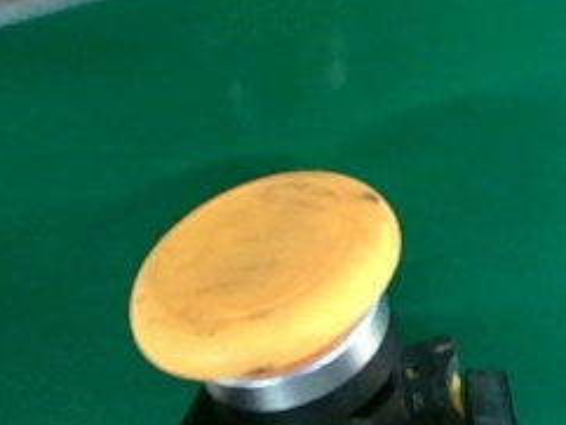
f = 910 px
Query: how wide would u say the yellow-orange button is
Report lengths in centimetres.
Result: 3.8
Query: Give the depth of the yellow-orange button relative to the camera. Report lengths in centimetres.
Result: 12.1
